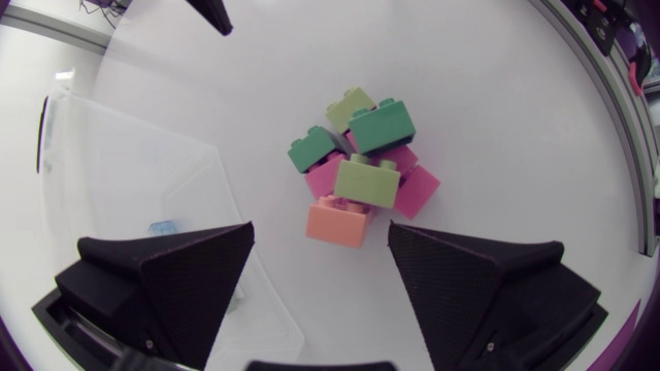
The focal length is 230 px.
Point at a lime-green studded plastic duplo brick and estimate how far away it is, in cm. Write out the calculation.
Location: (367, 183)
Edges: (338, 172), (397, 187)
Apparent size = √((397 − 338)² + (187 − 172)²) = 61 px
Real size ≈ 3.1 cm
Distance = focal length × real size / apparent size = 230 × 3.1 / 61 = 11.7 cm
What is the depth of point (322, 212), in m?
0.123
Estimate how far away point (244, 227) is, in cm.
9.8
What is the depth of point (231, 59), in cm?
22.9
